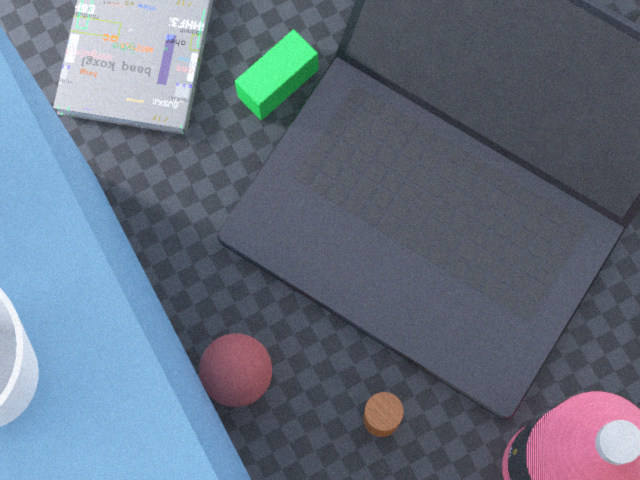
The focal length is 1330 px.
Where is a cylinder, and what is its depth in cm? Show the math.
Location: (383, 414)
Endpoints: (373, 433), (392, 394)
Size in the image = √((392 - 373)² + (433 - 394)²) = 43 px
True size ≈ 3.8 cm
Distance = focal length · true size / size in the image = 1330 · 3.8 / 43 = 117.5 cm
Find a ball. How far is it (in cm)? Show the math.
Location: (235, 370)
Endpoints: (199, 370), (271, 370)
Size in the image = 271 - 199 = 72 px
True size ≈ 6.5 cm
Distance = focal length · true size / size in the image = 1330 · 6.5 / 72 = 120.1 cm
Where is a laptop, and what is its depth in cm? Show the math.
Location: (456, 182)
Endpoints: (324, 72), (613, 248)
Size in the image = √((613 - 324)² + (248 - 72)²) = 338 px
True size ≈ 32.7 cm
Distance = focal length · true size / size in the image = 1330 · 32.7 / 338 = 128.7 cm
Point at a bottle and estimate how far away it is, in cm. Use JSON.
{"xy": [578, 442], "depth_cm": 96.5}
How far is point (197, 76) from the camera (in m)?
1.32
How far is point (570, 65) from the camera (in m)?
1.18
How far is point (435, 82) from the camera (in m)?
1.27
